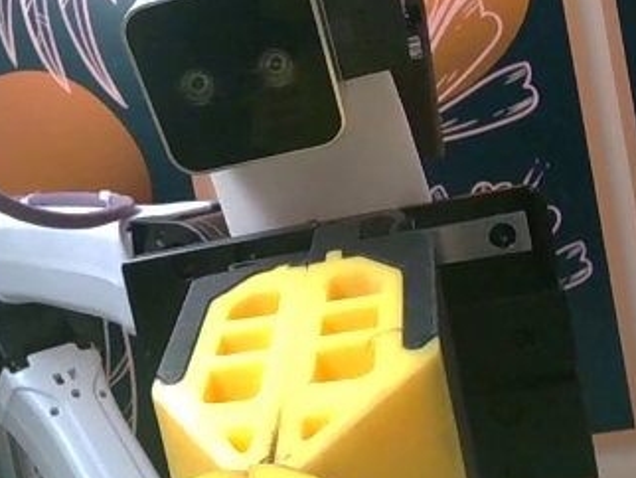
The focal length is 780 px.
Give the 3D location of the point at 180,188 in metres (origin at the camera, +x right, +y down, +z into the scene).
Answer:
(-0.128, -0.047, 0.717)

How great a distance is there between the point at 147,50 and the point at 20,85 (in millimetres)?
605

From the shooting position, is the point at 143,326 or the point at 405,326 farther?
the point at 143,326

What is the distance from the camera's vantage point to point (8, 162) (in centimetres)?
72.3

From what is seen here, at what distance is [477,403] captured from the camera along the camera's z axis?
18.4cm

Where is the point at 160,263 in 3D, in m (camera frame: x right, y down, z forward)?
(-0.038, 0.006, 0.187)

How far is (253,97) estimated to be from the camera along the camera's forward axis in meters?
0.18

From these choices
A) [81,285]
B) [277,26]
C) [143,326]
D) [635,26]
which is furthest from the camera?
[635,26]

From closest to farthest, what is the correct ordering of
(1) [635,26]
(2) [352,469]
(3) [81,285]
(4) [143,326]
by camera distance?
(2) [352,469], (4) [143,326], (3) [81,285], (1) [635,26]

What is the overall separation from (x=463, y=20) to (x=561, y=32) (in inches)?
3.31

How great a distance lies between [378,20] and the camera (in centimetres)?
17.2

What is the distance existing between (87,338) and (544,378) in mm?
378

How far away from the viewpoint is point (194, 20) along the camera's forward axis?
16.8 centimetres

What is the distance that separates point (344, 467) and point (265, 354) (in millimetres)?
31

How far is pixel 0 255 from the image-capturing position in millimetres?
437

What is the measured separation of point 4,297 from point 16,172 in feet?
1.02

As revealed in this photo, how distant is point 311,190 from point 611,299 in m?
0.55

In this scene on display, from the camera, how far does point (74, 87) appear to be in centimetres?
71.3

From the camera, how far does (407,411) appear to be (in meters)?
0.12

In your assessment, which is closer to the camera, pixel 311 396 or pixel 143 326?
pixel 311 396

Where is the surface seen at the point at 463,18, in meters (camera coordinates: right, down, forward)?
(0.125, -0.192, 0.694)

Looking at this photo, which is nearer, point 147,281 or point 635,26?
point 147,281

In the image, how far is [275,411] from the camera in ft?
0.40
